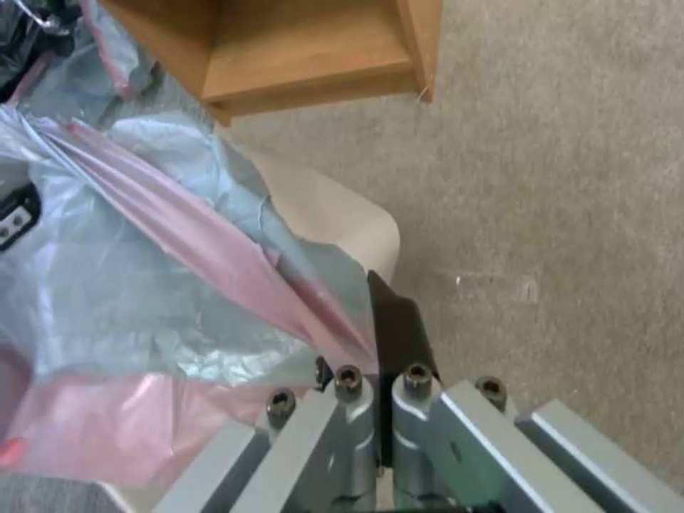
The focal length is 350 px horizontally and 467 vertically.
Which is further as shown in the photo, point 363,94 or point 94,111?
point 94,111

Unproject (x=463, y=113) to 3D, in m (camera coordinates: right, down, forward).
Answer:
(0.170, -0.153, 0.482)

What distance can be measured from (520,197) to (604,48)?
0.19m

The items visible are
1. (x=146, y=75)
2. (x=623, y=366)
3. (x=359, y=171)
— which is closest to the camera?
(x=623, y=366)

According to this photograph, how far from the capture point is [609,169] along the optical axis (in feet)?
1.33

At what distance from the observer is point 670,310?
36.0 cm

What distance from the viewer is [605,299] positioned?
38.1cm

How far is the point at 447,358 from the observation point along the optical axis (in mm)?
432

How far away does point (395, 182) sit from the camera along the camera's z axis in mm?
502

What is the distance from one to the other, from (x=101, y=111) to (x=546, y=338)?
3.399ft

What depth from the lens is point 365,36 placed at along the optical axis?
506 millimetres

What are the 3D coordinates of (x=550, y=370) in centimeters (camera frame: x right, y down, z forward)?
(23.6, 9.5, 38.8)

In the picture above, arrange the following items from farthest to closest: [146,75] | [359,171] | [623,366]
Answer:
[146,75] > [359,171] > [623,366]

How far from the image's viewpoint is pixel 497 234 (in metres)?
0.43

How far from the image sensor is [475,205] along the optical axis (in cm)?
45.0

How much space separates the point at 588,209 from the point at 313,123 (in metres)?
0.41

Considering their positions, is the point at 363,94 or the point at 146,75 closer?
the point at 363,94

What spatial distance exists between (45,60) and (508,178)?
104.2 centimetres

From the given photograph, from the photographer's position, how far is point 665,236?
375 millimetres

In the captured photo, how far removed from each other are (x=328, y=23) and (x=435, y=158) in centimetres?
23.6

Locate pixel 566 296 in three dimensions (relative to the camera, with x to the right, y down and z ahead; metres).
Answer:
(0.259, 0.032, 0.395)

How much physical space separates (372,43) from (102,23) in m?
0.63

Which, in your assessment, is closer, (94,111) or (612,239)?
(612,239)
